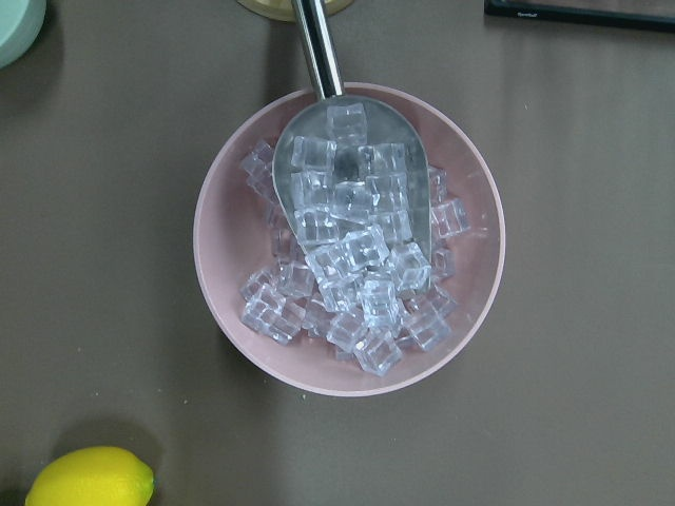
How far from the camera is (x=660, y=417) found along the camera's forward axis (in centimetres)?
41.5

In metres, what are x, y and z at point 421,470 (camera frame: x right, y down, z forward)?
(0.069, 0.185, 0.411)

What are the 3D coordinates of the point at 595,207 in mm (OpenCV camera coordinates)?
(216, -37, 411)

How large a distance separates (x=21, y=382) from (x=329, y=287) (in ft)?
0.919

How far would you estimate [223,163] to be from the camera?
31.2cm

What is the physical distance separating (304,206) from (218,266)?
0.072 meters

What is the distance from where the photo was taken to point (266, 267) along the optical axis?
368mm

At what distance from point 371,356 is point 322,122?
157mm

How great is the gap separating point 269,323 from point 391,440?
0.521ft

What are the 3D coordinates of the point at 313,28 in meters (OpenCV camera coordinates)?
(-0.014, -0.128, 0.281)

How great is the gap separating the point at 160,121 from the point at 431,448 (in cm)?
35.4

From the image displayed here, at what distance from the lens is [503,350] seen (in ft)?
1.350

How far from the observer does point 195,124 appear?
40.3 cm

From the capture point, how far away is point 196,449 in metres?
0.406

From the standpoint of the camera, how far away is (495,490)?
412 millimetres

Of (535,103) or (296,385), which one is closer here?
(296,385)

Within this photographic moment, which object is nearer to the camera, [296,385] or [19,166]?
[296,385]

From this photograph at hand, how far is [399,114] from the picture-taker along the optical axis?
29.7cm

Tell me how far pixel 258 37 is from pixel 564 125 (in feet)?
0.872

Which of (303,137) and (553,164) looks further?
(553,164)

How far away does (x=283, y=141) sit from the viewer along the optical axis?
0.303 metres
